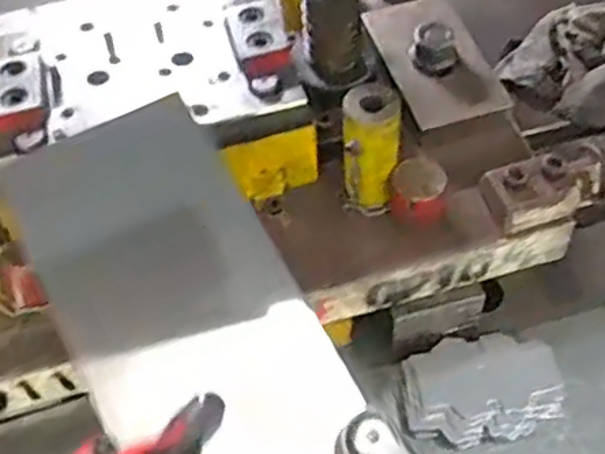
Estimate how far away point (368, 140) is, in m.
0.55
